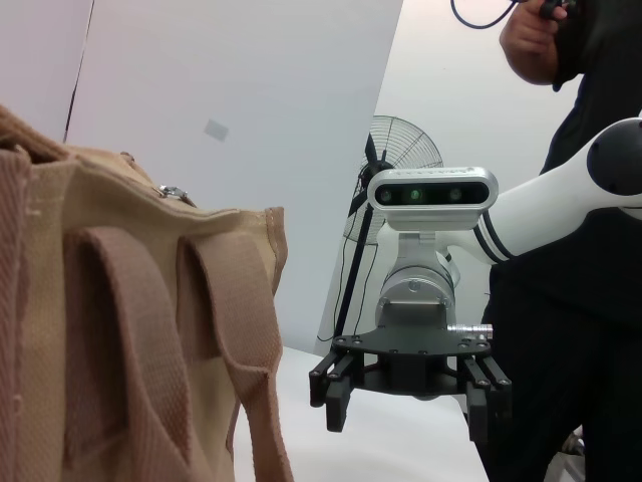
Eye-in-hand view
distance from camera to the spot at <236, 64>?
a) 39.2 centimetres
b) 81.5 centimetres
b

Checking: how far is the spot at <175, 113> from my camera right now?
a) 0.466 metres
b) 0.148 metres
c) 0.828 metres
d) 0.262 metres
c

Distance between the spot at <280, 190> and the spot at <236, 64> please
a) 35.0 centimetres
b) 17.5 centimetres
b

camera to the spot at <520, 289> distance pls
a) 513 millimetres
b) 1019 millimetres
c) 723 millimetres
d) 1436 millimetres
b

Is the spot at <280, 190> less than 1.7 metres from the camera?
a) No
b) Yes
b

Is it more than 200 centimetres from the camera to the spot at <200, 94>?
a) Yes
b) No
b

